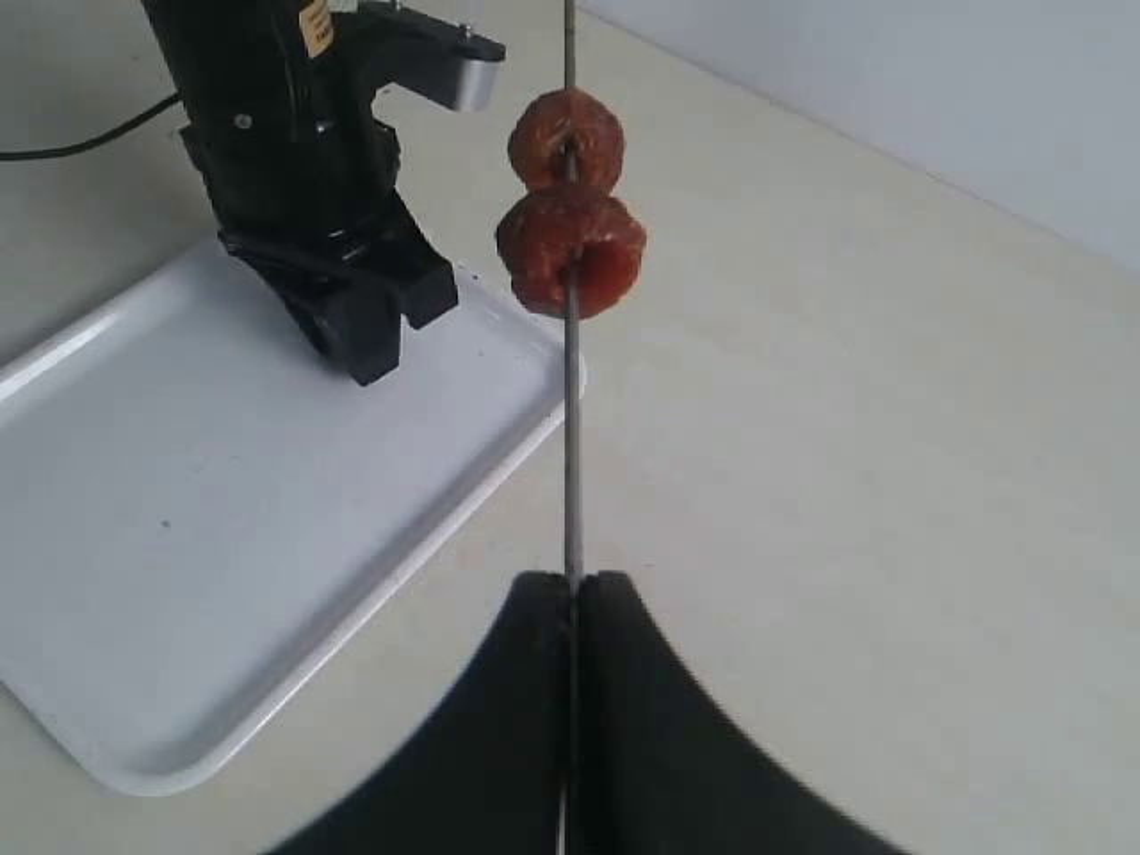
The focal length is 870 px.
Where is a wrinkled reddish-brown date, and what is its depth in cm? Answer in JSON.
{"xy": [567, 223], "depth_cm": 13.1}
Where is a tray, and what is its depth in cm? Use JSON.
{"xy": [216, 503], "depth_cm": 36.8}
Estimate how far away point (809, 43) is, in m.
0.535
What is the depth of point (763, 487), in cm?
40.8
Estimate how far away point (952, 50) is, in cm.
49.4
